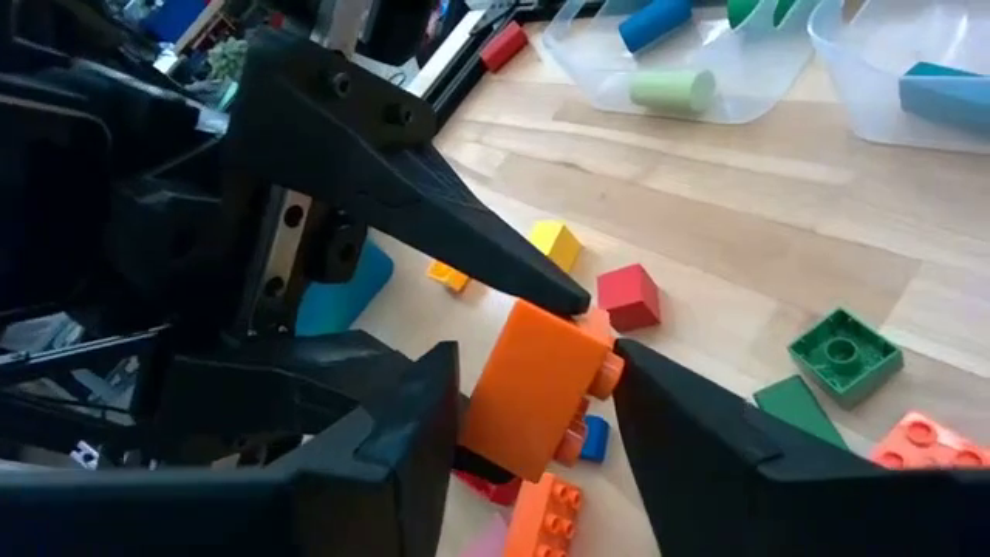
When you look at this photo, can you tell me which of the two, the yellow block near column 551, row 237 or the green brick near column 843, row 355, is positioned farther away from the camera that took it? the yellow block
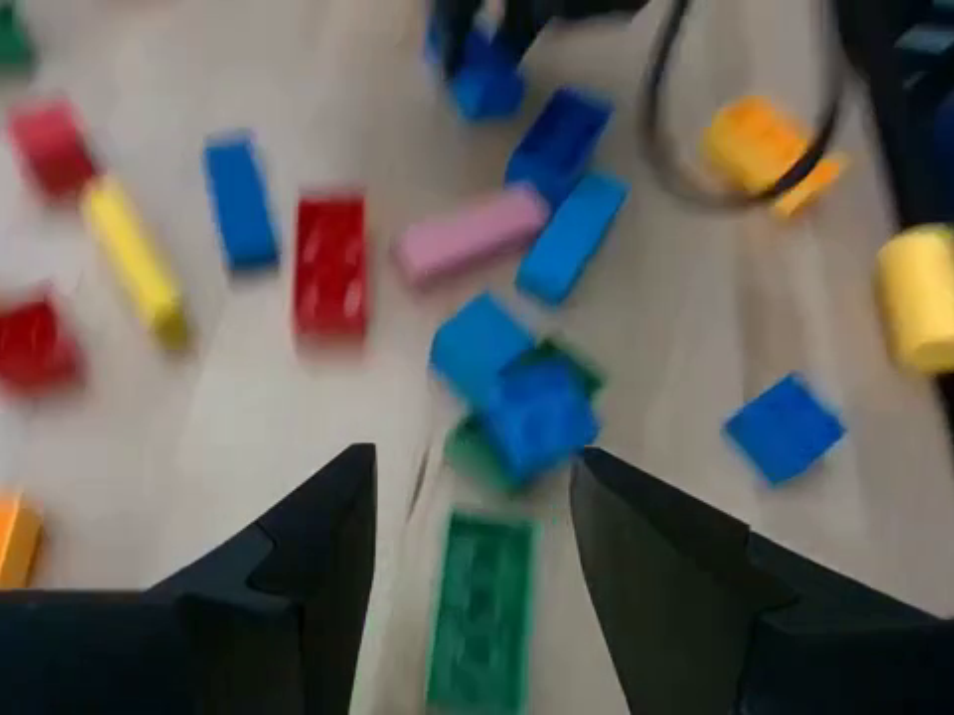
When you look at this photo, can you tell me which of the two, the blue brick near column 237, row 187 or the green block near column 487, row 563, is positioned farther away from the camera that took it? the blue brick
